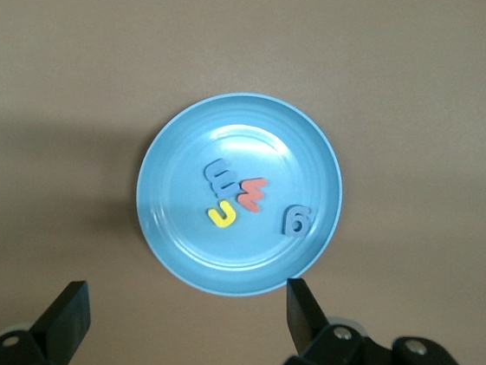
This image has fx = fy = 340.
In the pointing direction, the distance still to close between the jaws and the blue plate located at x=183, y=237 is 16.8 centimetres.
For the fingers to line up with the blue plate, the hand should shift 1.5 centimetres to the left.
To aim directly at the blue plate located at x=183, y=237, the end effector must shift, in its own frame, down.
